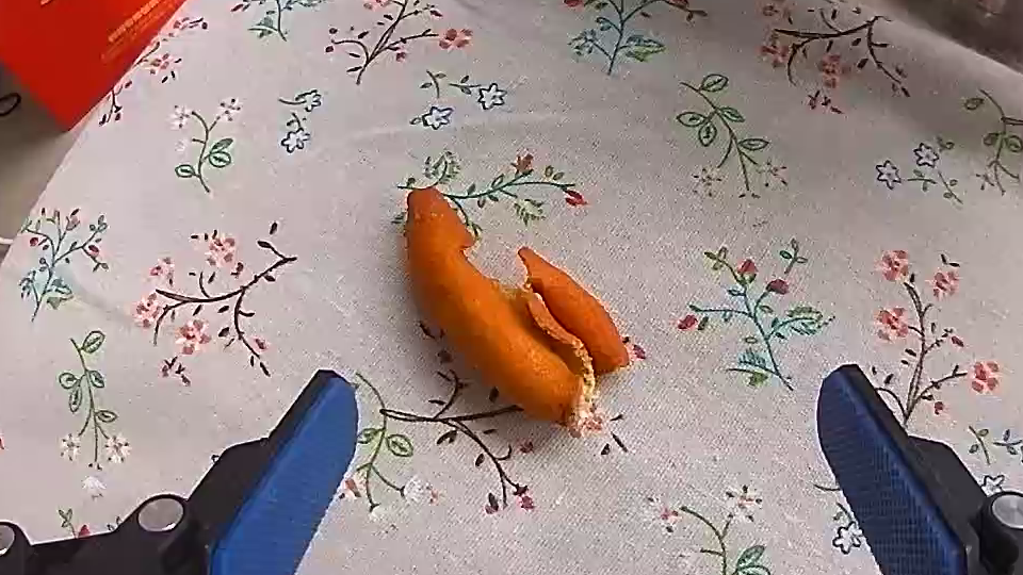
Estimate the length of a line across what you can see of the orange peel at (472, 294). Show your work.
Real span ≈ 5.8 cm
Edges: (407, 251), (594, 375)
Span in the image = √((594 - 407)² + (375 - 251)²) = 224 px
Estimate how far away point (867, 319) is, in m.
0.173
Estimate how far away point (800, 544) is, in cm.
14.7
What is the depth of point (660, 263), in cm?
17.9
